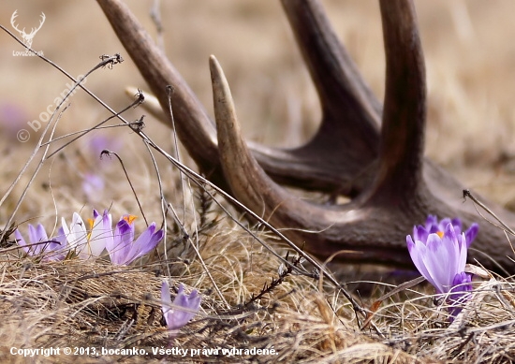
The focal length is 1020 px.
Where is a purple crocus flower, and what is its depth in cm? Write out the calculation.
Position in the image: (443, 255)
Edge pixels: (431, 215), (458, 312)
Apparent size = √((458 - 431)² + (312 - 215)²) = 101 px
Actual size ≈ 6.5 cm
Distance from the camera = focal length × actual size / apparent size = 1020 × 6.5 / 101 = 65.6 cm
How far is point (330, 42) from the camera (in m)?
0.886
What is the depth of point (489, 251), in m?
0.841
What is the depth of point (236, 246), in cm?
79.9
